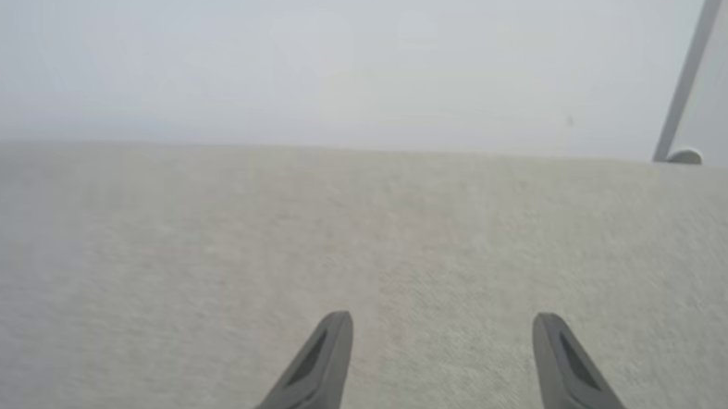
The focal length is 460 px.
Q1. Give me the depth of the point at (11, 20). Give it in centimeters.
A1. 58.0

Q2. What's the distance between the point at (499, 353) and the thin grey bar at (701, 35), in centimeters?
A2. 41.1

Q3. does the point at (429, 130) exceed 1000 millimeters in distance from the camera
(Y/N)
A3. N

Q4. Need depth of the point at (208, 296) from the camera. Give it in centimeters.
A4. 24.0

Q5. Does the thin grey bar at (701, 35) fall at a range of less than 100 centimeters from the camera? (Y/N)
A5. Y

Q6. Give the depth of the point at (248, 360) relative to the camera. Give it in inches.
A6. 8.1

